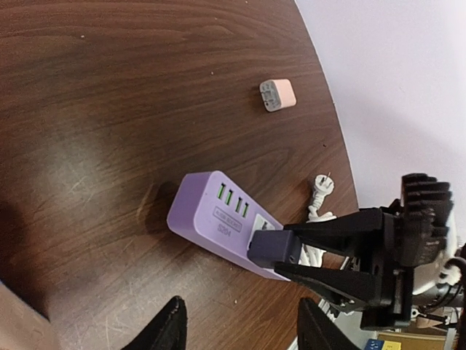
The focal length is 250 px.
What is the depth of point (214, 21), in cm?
27.4
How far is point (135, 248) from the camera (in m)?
0.186
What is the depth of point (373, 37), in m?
0.439
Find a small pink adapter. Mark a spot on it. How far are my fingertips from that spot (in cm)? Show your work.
Where the fingertips would meet: pixel (242, 308), depth ≈ 9.3 cm
Small pink adapter: pixel (277, 95), depth ≈ 31.0 cm
Forward = object depth - fingertip depth = 31.0 - 9.3 = 21.7 cm
Right of the fingertips ≈ 5.0 cm
Down from the fingertips ≈ -16.8 cm
Distance = sqrt(forward^2 + right^2 + down^2) = sqrt(21.7^2 + 5.0^2 + (-16.8)^2) = 27.9 cm
